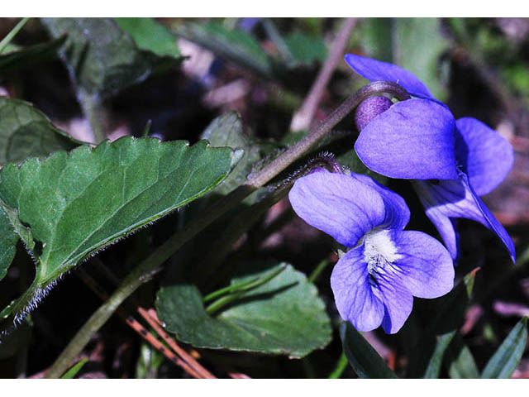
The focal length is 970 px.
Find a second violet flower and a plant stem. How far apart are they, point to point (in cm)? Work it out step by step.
Second violet flower: at (435, 153), depth ≈ 14.5 cm
Plant stem: at (211, 217), depth ≈ 15.2 cm
Offset across the image ≈ 3.5 cm
Depth offset = 15.2 − 14.5 = 0.7 cm
Distance = √(offset across the image² + depth offset²) = √(3.5² + 0.7²) = 3.6 cm
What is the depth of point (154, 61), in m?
0.198
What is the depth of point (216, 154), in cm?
13.9
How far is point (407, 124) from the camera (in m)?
0.144
